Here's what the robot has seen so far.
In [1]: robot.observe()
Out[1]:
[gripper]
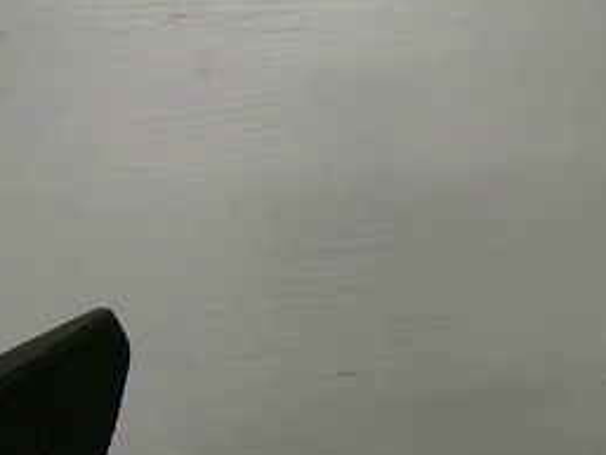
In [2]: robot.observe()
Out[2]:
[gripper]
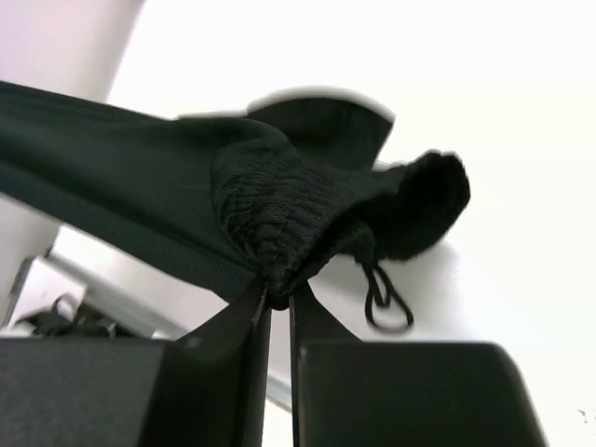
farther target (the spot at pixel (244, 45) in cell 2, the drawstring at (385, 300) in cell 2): The spot at pixel (244, 45) in cell 2.
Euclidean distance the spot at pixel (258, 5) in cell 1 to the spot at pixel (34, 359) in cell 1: 24.3 cm.
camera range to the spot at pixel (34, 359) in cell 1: 12.7 cm.
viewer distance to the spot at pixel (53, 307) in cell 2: 62.4 cm.
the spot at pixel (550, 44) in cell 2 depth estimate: 46.7 cm.
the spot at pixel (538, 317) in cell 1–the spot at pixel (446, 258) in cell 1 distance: 4.3 cm.
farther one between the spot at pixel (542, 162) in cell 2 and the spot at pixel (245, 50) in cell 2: The spot at pixel (245, 50) in cell 2.
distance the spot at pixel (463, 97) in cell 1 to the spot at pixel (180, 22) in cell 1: 10.9 cm.
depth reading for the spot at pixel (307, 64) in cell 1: 34.9 cm.
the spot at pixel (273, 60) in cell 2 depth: 64.2 cm.
